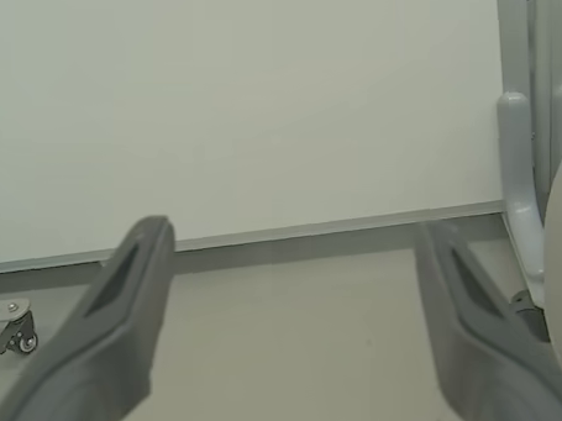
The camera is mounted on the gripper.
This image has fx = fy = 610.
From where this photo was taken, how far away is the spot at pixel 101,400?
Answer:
81 millimeters
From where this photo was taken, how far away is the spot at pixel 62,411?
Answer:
73 millimeters
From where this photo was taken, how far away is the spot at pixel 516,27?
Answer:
710 millimeters
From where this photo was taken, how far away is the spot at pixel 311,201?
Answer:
876 millimeters
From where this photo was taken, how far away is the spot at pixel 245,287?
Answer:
938 millimeters
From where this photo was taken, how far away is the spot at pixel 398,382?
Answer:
720 millimeters
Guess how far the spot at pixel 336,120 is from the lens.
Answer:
803 millimeters
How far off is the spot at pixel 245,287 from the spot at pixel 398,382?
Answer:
303 millimeters
